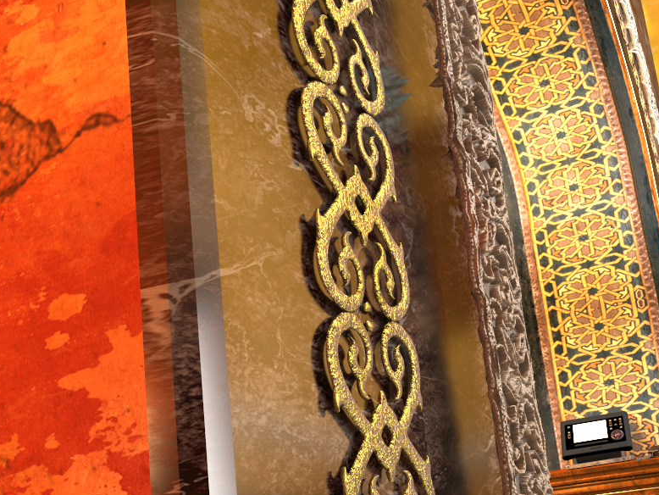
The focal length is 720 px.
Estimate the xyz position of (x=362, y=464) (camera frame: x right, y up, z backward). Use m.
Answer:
(0.04, -0.28, -0.92)

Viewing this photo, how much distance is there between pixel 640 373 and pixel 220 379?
4.34 metres

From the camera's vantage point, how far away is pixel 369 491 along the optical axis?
93cm

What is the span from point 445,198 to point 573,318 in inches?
148

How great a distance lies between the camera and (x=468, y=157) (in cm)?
130

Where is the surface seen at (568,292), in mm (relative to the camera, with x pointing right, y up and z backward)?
(1670, -309, -4877)

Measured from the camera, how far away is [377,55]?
1279 mm

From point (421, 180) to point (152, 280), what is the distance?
659 millimetres

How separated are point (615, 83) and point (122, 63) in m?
4.51

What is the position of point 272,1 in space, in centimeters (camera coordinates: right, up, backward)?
(-8, 34, -106)

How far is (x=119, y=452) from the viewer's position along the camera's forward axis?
0.78 metres

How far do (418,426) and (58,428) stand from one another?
50 cm

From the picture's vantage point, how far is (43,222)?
0.91 meters

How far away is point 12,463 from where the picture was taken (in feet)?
2.83

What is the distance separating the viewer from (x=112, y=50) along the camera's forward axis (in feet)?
2.96

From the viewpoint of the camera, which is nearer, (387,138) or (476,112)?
(387,138)

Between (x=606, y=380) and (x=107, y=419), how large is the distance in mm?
4396

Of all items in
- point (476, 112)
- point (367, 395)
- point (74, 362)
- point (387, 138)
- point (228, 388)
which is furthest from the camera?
point (476, 112)

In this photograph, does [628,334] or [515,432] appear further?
[628,334]

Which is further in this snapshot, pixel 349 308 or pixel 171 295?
pixel 349 308

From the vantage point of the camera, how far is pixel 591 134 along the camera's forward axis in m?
4.94

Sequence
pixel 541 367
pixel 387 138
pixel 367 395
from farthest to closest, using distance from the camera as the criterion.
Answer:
pixel 541 367
pixel 387 138
pixel 367 395

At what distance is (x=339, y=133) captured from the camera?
44.3 inches
